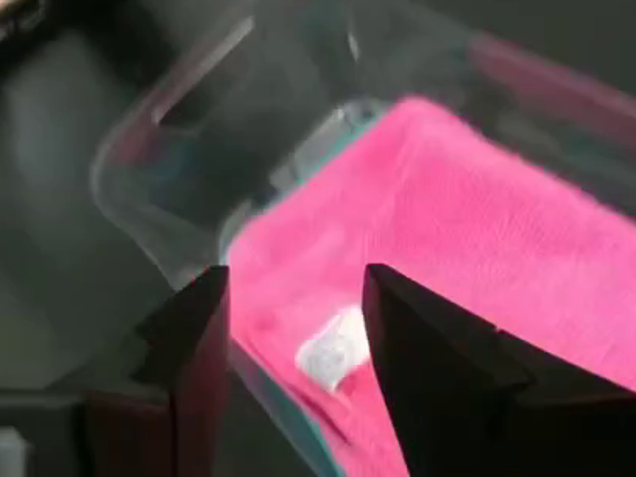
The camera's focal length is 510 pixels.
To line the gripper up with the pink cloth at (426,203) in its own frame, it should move 6.8 cm to the right and 2.3 cm down.
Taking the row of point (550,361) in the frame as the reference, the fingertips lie above it.
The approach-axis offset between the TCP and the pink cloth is 11.1 cm.
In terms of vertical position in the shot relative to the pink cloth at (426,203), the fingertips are further down.
